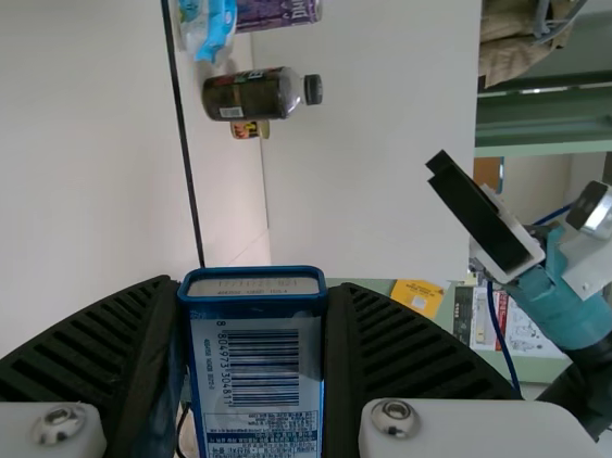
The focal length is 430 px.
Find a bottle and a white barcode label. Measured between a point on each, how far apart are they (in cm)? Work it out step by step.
Bottle: at (266, 92), depth ~ 57.0 cm
White barcode label: at (230, 113), depth ~ 60.3 cm
Offset across the image ~ 5.5 cm
Depth offset = 60.3 - 57.0 = 3.3 cm
Straight-line distance = sqrt(offset across the image**2 + depth offset**2) = sqrt(5.5**2 + 3.3**2) = 6.4 cm
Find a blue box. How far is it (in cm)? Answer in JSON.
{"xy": [254, 317], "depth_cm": 11.3}
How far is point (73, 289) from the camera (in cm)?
37.7
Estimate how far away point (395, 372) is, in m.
0.084
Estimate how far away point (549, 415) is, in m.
0.067
